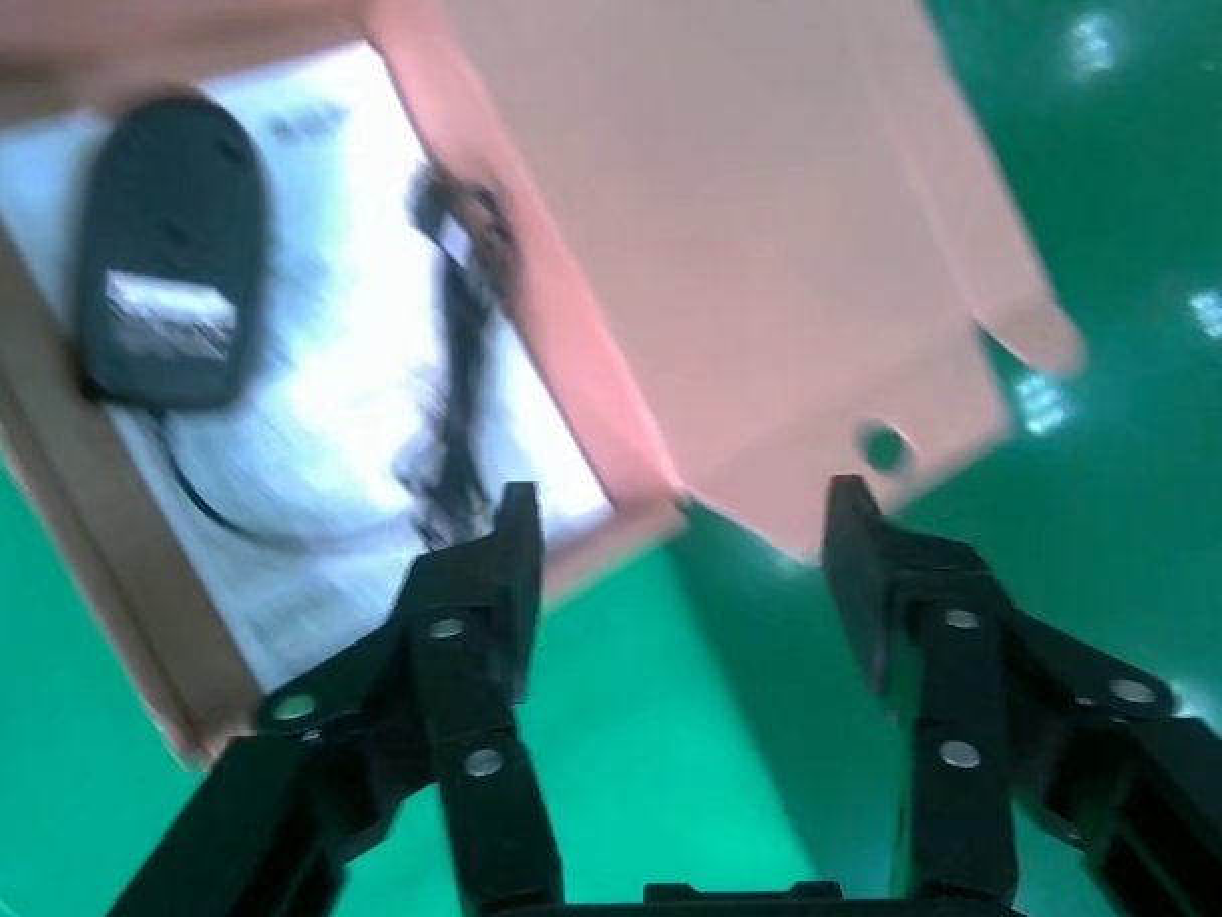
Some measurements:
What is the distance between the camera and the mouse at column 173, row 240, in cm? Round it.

I'd say 30 cm.

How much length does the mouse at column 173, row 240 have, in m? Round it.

close to 0.12 m

